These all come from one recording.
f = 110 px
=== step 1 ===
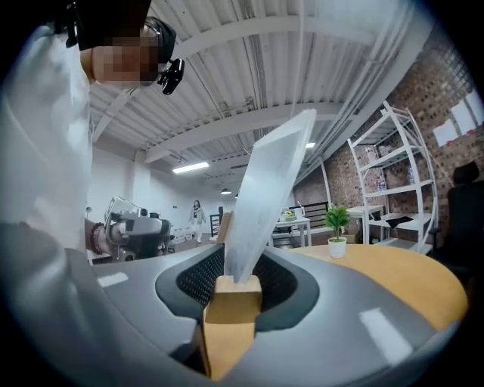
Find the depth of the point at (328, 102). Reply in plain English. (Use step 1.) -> It's about 1.73 metres away.
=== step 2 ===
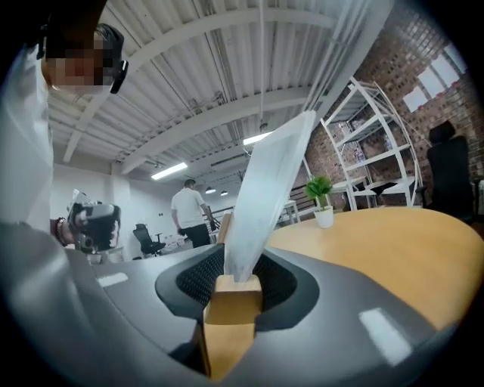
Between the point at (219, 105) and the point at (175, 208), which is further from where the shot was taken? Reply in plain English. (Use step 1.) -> The point at (175, 208) is the more distant one.
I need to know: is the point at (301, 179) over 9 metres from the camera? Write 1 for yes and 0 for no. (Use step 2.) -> 0
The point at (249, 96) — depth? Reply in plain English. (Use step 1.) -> 1.80 metres.
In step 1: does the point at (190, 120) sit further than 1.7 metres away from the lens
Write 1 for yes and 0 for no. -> 1
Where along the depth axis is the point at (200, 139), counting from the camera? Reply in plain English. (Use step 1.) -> Approximately 2.40 metres.
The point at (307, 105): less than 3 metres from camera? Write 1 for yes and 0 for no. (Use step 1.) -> 1
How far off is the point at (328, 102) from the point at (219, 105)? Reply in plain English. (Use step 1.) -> Looks like 2.33 metres.
